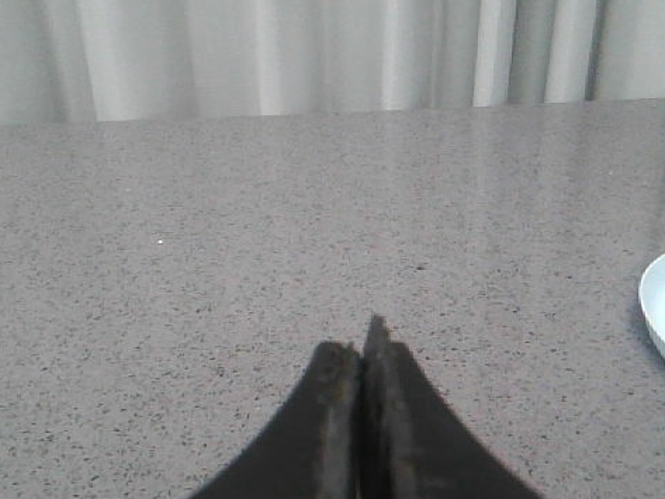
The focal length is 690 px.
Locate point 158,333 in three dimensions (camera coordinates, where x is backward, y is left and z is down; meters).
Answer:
(-0.408, 0.101, 0.049)

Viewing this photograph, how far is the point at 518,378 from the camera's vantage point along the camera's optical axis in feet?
1.186

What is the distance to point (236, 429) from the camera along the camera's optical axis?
33.8cm

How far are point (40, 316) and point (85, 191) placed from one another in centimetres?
18.5

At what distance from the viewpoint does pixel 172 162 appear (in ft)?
2.108

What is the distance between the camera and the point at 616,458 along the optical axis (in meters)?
0.312

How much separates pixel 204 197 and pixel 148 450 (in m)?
0.281

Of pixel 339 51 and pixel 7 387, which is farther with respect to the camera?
pixel 339 51

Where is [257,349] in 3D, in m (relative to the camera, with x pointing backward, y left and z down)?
(-0.393, 0.042, 0.056)

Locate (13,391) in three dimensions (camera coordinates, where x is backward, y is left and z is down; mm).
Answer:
(-370, 165, 73)

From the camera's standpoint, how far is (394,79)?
0.747m

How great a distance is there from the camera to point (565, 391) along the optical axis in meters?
0.351

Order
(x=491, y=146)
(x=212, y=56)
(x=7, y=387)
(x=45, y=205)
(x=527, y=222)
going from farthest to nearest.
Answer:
(x=212, y=56) → (x=491, y=146) → (x=45, y=205) → (x=527, y=222) → (x=7, y=387)

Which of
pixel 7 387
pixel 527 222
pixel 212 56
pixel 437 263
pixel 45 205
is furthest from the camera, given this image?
pixel 212 56

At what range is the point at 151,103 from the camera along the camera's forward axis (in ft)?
2.447

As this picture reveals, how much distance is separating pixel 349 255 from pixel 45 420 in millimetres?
217

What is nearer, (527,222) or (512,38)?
(527,222)

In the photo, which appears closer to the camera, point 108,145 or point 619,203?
point 619,203

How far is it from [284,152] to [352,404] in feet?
1.868

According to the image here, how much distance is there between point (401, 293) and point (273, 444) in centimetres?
35.5

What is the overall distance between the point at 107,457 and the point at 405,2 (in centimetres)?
54.6

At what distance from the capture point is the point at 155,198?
57.3cm

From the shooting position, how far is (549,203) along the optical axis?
0.543m
